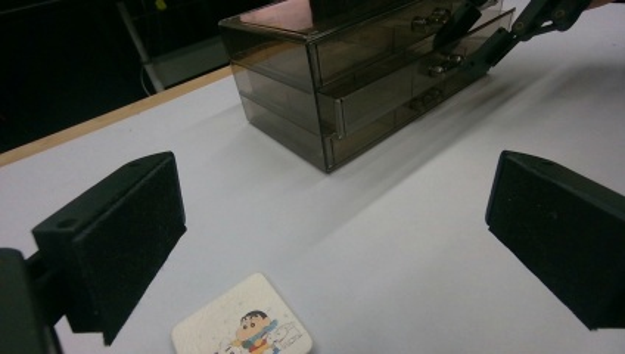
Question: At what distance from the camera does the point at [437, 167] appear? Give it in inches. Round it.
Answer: 10 inches

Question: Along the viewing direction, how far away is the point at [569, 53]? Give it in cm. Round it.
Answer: 37 centimeters

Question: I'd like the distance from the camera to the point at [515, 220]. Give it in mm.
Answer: 79 millimeters

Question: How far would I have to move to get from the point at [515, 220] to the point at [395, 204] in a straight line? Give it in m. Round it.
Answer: 0.15 meters

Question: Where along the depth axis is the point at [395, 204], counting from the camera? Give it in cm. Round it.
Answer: 23 centimeters

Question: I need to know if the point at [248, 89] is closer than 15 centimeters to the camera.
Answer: No

